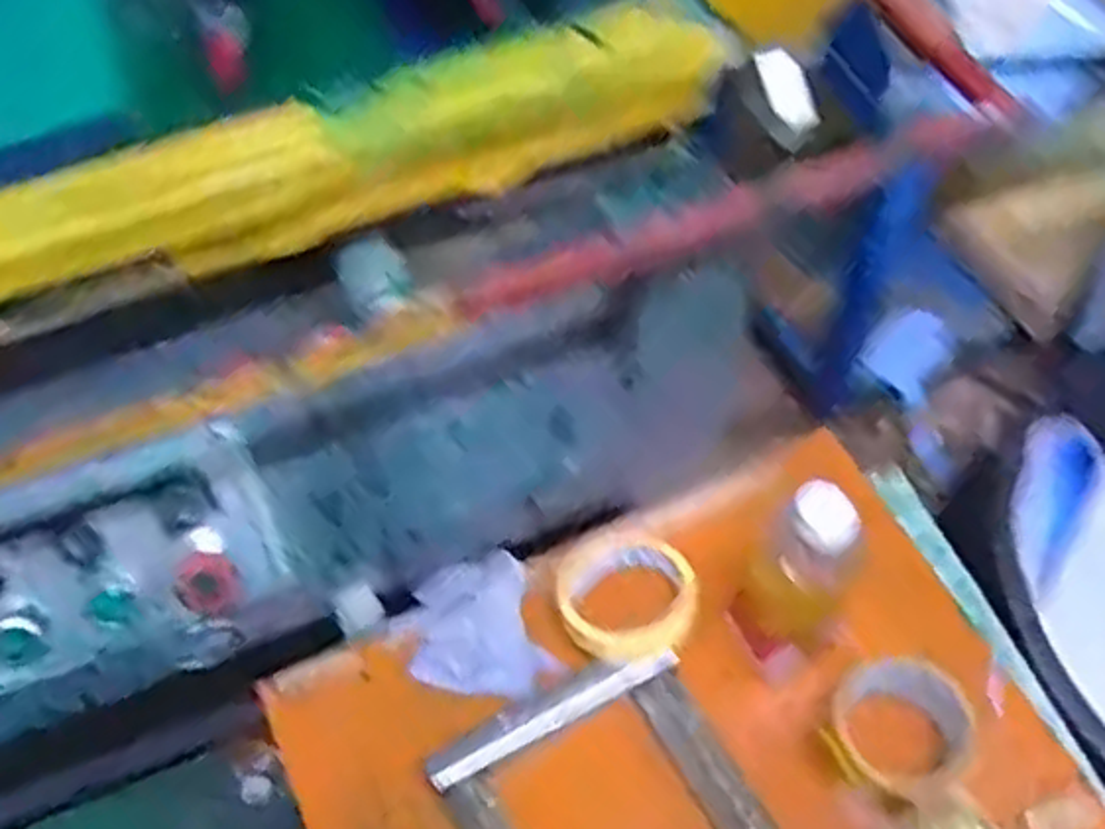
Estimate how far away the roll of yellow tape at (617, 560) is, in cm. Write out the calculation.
Opposite edges: (554, 596), (698, 596)
Physical size ≈ 10.0 cm
Apparent size = 698 - 554 = 144 px
Focal length ≈ 1120 px
Depth = focal length × physical size / apparent size = 1120 × 10.0 / 144 = 77.8 cm
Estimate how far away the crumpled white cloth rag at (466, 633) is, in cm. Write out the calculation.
Opposite edges: (457, 563), (510, 698)
Physical size ≈ 10.0 cm
Apparent size = √((510 - 457)² + (698 - 563)²) = 145 px
Depth = focal length × physical size / apparent size = 1120 × 10.0 / 145 = 77.2 cm
